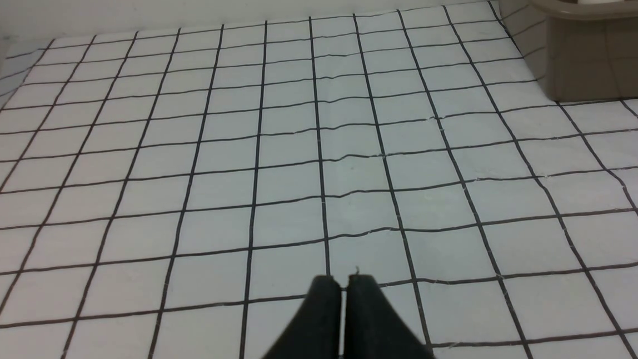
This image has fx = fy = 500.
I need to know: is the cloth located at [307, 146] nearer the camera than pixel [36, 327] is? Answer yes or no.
No.
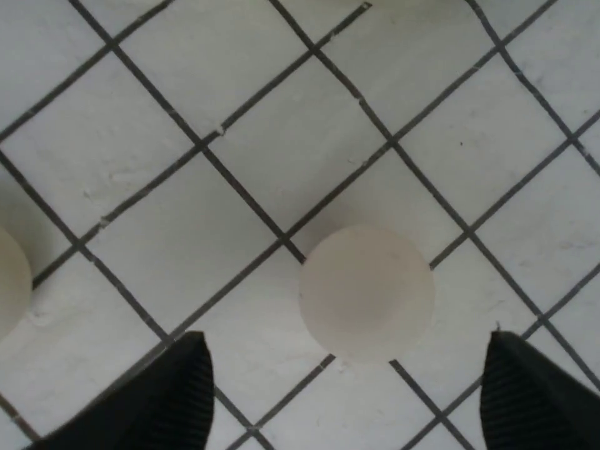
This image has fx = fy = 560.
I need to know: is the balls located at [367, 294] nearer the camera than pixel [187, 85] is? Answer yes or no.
Yes.
